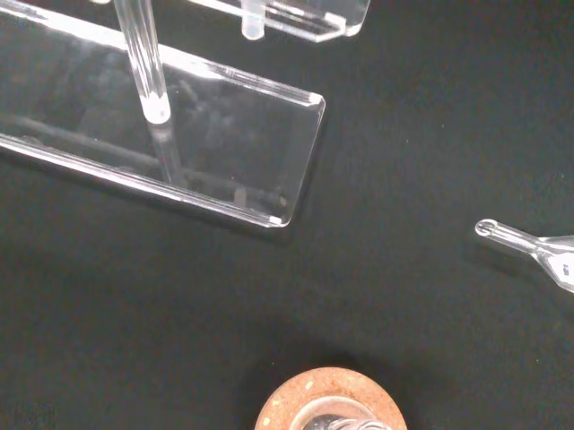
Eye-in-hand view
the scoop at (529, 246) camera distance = 34.2 centimetres
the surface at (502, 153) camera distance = 37.0 centimetres
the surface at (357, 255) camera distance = 33.4 centimetres
